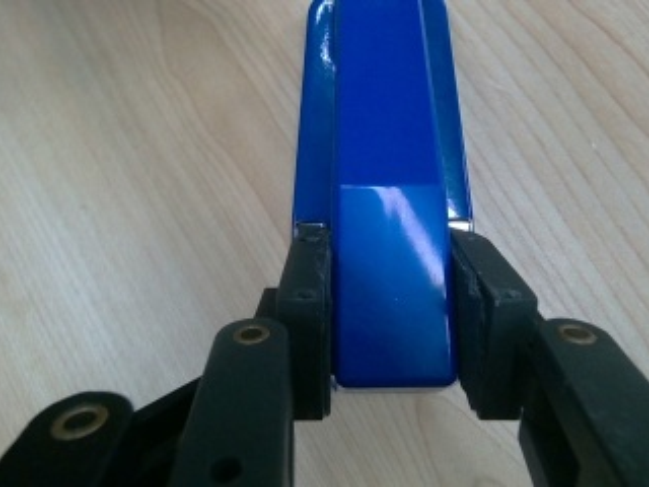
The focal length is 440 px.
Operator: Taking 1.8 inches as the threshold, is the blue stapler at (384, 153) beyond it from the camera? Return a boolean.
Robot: True
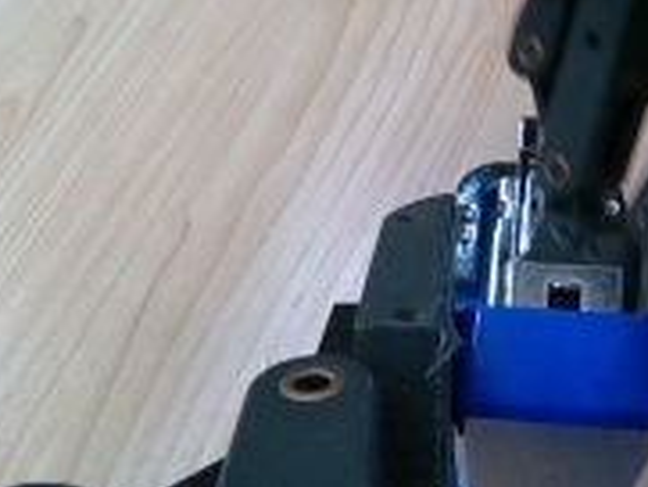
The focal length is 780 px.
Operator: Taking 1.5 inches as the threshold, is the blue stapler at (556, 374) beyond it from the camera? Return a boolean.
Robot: True
